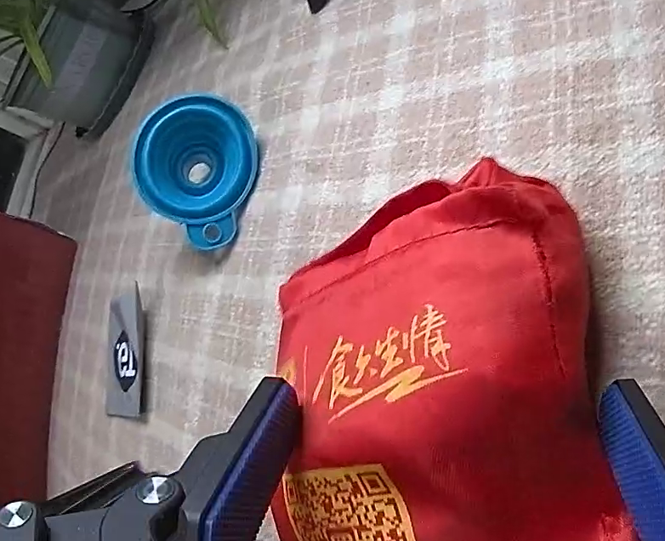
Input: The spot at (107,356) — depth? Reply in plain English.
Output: Depth: 0.327 metres.
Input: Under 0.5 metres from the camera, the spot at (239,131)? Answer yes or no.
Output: Yes
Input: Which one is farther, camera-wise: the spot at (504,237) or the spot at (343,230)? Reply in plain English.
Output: The spot at (343,230), it's more distant.
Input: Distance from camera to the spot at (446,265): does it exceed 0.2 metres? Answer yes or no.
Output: No
